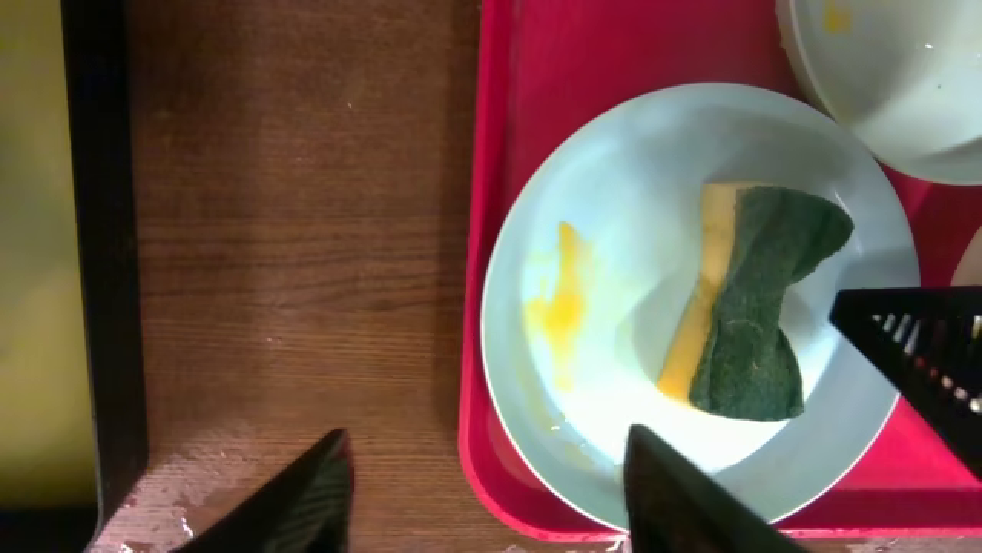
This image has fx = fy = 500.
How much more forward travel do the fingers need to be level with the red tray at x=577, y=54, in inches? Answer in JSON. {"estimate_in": 6.1}
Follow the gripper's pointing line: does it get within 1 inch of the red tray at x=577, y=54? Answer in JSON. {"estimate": false}
